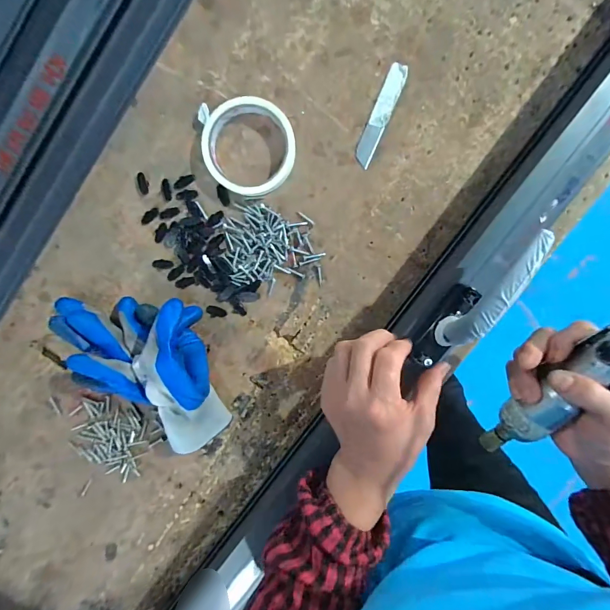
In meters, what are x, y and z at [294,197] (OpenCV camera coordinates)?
(-0.011, -0.116, 0.386)

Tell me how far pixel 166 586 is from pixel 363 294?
0.458m

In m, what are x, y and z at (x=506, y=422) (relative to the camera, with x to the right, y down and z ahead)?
(0.196, 0.114, 0.347)

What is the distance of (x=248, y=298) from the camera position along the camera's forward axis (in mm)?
406

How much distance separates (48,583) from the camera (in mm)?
466

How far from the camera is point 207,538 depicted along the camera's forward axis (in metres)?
0.461

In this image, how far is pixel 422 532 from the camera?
0.382m

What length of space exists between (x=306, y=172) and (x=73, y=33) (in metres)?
0.236

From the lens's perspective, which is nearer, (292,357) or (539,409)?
(539,409)

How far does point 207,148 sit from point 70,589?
586 mm

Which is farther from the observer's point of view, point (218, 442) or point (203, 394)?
point (218, 442)

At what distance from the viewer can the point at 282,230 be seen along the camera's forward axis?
0.388 meters

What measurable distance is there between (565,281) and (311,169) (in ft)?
4.295

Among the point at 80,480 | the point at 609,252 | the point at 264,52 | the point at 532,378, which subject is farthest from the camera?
the point at 609,252

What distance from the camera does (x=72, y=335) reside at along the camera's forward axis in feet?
1.177

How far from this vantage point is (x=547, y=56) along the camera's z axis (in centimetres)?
36.7

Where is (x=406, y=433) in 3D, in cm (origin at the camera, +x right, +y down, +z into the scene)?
(8.4, 10.6, 29.4)

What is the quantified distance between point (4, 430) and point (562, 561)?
62.1cm

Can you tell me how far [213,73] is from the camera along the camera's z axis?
369 mm

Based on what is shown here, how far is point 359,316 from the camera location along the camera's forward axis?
1.348 ft

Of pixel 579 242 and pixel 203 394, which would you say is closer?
pixel 203 394

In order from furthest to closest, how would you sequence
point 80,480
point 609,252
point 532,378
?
point 609,252, point 80,480, point 532,378

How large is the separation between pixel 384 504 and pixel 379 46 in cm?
44.2
